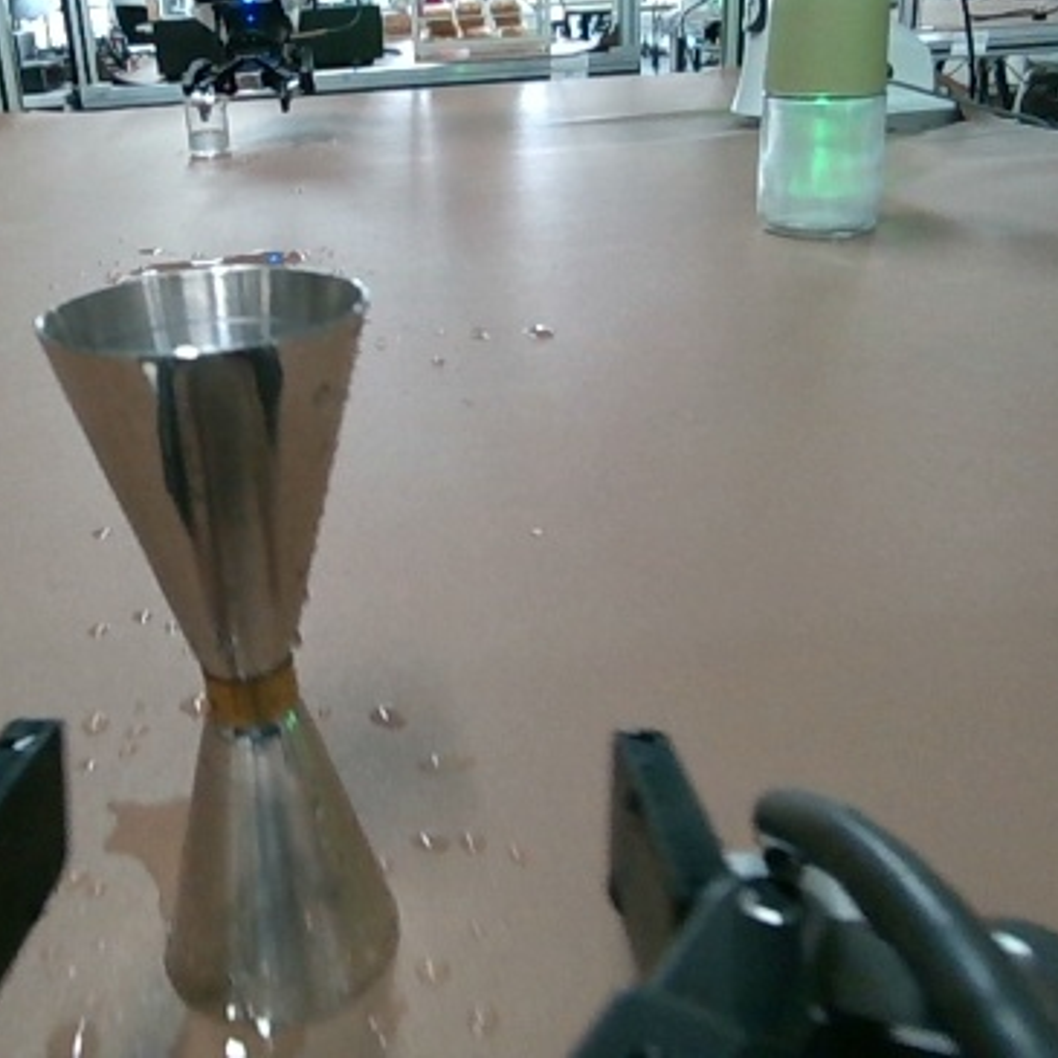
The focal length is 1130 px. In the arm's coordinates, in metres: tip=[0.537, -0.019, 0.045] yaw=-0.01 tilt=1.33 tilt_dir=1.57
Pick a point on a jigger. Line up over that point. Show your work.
Jigger: at (201, 375)
Where the gripper would land: (365, 1037)
Gap right in the image ≈ -0.011 m
Gap up in the image ≈ 0.003 m
Image right, in the arm's axes = (cos(yaw), sin(yaw)) = (cos(-0.01), sin(-0.01)) = (1.000, -0.010)
Image up, in the arm's axes = (-sin(yaw), cos(yaw)) = (0.010, 1.000)
Move = gap right · image right + gap up · image up = -0.011 · (1.000, -0.010) + 0.003 · (0.010, 1.000) = (-0.011, 0.003) m
Goal = tip + move = (0.537, -0.019) + (-0.011, 0.003) = (0.526, -0.016) m
Distance to move = √((-0.011)² + 0.003²) = 0.011 m
Lined up to begin with (within 0.02 m)? 0.011 < 0.02, so yes
